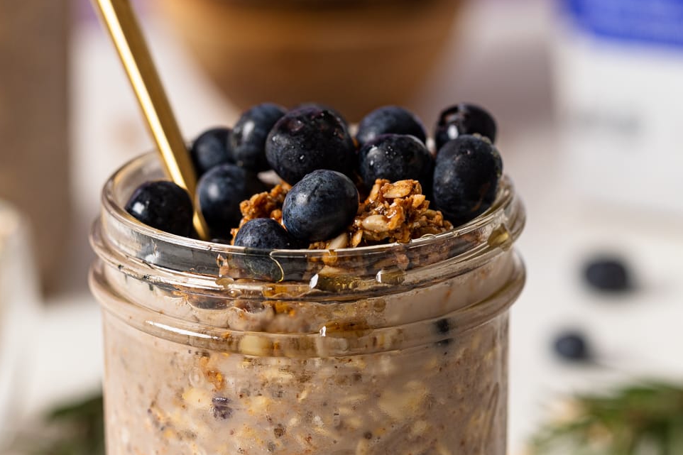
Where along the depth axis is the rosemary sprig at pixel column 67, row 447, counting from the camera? 60.7 centimetres
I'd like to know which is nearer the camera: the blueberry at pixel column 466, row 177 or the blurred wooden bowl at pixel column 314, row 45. The blueberry
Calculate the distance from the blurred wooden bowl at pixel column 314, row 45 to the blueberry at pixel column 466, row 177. 35.6 centimetres
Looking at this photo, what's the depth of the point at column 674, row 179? 76.2 centimetres
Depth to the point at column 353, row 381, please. 44.2 centimetres
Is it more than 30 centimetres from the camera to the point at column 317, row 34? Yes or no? Yes
